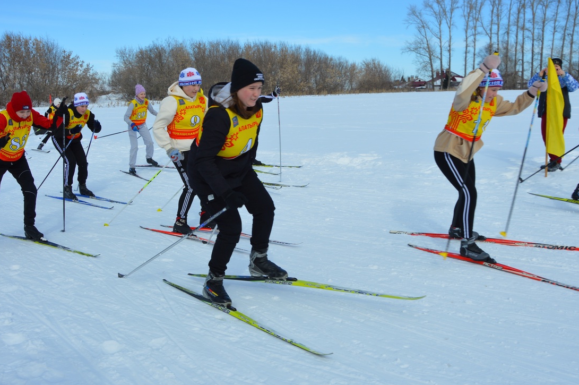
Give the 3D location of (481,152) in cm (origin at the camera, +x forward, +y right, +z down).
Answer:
(877, 412, -86)

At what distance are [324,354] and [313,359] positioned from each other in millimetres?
75

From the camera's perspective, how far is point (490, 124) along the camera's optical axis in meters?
12.5

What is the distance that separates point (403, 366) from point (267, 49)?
4603cm

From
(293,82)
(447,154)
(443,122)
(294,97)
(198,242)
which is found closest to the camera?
(447,154)

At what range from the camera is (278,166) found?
9.37 m

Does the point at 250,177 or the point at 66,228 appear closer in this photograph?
the point at 250,177

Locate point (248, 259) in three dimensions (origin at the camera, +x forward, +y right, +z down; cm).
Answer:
(427, -42, 69)

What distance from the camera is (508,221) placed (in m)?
4.40

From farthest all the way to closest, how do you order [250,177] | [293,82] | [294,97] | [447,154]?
[293,82], [294,97], [447,154], [250,177]

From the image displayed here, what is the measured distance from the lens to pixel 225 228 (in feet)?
10.1

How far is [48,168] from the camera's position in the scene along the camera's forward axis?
10637mm

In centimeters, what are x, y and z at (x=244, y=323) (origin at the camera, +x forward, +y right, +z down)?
(298, -32, 93)

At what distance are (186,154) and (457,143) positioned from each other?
317cm

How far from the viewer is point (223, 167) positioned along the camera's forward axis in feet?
9.87

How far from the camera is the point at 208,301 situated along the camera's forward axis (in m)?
3.25

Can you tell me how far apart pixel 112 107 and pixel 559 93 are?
3033 cm

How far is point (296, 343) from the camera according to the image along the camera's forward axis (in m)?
2.66

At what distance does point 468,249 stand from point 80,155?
6752 millimetres

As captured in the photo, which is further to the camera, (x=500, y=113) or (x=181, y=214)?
(x=181, y=214)

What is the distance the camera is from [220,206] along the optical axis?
121 inches

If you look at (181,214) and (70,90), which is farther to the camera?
(70,90)

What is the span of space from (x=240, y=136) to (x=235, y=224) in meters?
0.65
